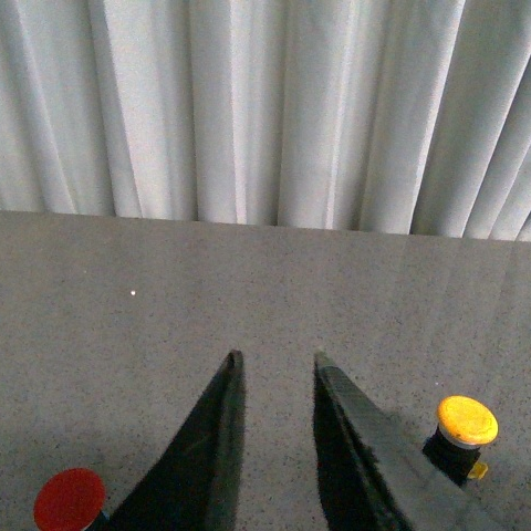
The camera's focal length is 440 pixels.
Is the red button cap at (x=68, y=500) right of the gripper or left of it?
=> left
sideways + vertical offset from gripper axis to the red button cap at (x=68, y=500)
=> 0.097 metres left, 0.151 metres down
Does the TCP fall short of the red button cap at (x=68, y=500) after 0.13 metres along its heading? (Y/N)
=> N
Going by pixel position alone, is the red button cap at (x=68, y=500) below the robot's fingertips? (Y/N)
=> Y
